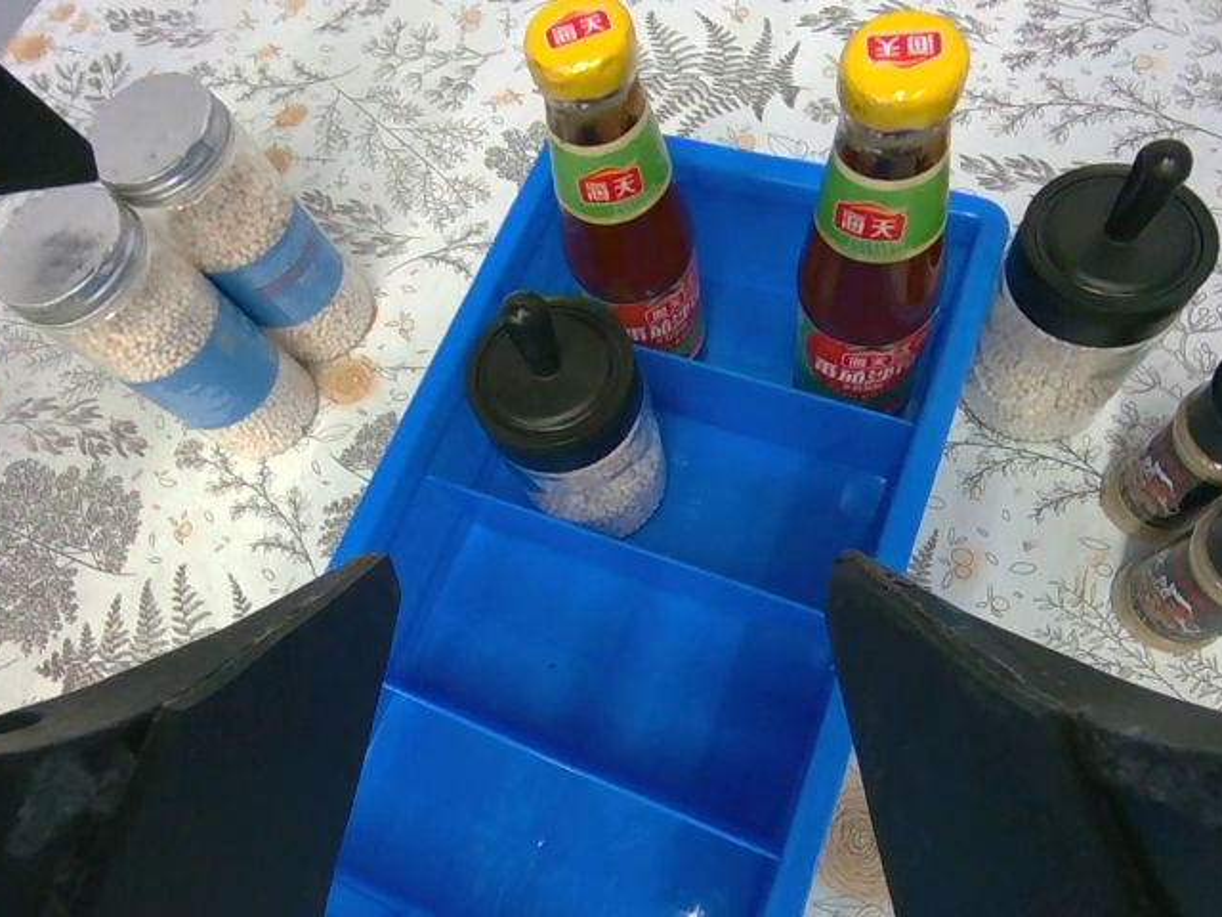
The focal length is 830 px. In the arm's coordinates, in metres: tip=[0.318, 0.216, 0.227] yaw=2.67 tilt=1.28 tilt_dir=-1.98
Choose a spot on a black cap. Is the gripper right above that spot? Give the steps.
Black cap: pixel (1112, 253)
Spot straight below the gripper: (710, 709)
Gap right in the image ~ 0.151 m
Gap up in the image ~ 0.133 m
Image right, in the arm's axes = (cos(yaw), sin(yaw)) = (cos(2.67), sin(2.67)) = (-0.891, 0.454)
Image up, in the arm's axes = (-sin(yaw), cos(yaw)) = (-0.454, -0.891)
Move = gap right * image right + gap up * image up = 0.151 * (-0.891, 0.454) + 0.133 * (-0.454, -0.891) = (-0.195, -0.050) m
Target = tip + move = (0.318, 0.216) + (-0.195, -0.050) = (0.123, 0.166) m
Distance to move = sqrt((-0.195)**2 + (-0.050)**2) = 0.201 m
Lined up (within 0.02 m)? 0.201 >= 0.02, so no
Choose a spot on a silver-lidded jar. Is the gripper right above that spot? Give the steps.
Silver-lidded jar: pixel (94, 281)
Spot straight below the gripper: (710, 709)
Gap right in the image ~ -0.209 m
Gap up in the image ~ 0.141 m
Image right, in the arm's axes = (cos(yaw), sin(yaw)) = (cos(2.67), sin(2.67)) = (-0.891, 0.454)
Image up, in the arm's axes = (-sin(yaw), cos(yaw)) = (-0.454, -0.891)
Move = gap right * image right + gap up * image up = -0.209 * (-0.891, 0.454) + 0.141 * (-0.454, -0.891) = (0.122, -0.221) m
Target = tip + move = (0.318, 0.216) + (0.122, -0.221) = (0.440, -0.005) m
Distance to move = sqrt(0.122**2 + (-0.221)**2) = 0.252 m
Lined up (within 0.02 m)? 0.252 >= 0.02, so no
